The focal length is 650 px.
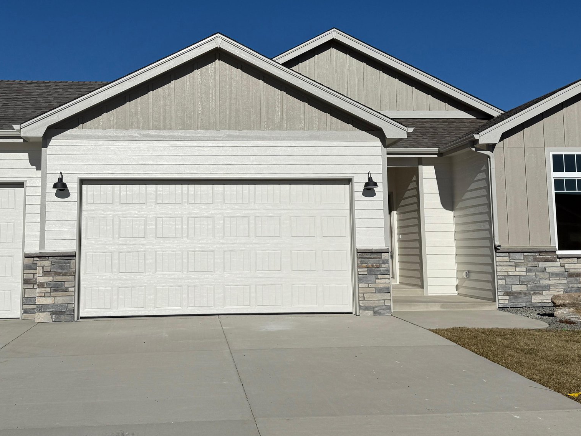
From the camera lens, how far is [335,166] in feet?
40.1

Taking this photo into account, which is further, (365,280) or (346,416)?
(365,280)

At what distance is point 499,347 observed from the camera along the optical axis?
906cm

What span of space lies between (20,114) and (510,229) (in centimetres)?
1010

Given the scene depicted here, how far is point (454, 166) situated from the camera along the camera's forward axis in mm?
14680

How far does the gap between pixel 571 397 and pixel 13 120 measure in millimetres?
10642

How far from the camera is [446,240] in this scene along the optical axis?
580 inches

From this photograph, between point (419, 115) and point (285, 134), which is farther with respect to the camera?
point (419, 115)

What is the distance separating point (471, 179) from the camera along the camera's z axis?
45.7 feet

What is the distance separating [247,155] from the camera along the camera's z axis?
1196 cm

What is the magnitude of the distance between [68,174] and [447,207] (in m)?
8.23

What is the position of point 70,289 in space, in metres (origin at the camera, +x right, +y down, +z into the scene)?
(-3.88, 1.26, 11.27)

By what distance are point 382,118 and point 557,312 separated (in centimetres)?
471

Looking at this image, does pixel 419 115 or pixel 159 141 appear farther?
pixel 419 115

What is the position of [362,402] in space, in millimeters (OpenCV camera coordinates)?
(669, 1741, 6389)

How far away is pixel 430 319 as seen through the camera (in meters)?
11.7

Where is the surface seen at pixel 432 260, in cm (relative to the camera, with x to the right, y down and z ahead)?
(309, 90, 1464)

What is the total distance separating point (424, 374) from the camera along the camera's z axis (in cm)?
758

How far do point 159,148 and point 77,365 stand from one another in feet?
16.2

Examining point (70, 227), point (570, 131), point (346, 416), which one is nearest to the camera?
point (346, 416)

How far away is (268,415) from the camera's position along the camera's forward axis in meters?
5.91

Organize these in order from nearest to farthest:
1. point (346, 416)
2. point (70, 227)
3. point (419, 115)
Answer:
point (346, 416), point (70, 227), point (419, 115)

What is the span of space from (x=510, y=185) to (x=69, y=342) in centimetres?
877
